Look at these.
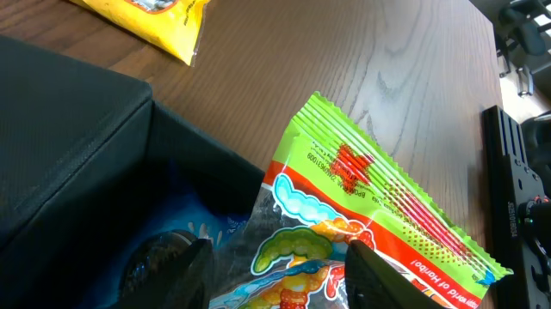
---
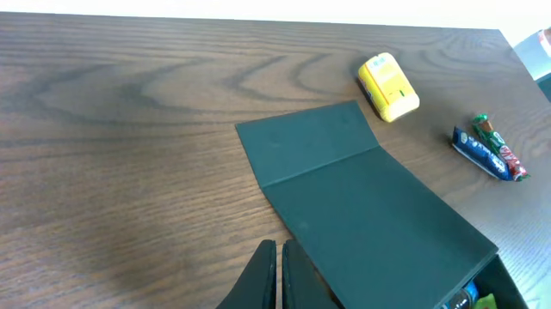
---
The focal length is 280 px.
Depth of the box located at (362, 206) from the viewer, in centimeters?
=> 31 centimetres
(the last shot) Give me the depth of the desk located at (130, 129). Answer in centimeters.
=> 27 centimetres
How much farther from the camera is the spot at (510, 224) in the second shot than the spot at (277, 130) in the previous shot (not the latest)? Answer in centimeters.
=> 24 centimetres
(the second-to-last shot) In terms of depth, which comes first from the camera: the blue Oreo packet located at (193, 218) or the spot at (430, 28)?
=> the blue Oreo packet located at (193, 218)
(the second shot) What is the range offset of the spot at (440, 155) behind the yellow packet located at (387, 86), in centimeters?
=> 6 centimetres
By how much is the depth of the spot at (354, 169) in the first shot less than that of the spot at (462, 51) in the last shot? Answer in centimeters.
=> 55 centimetres
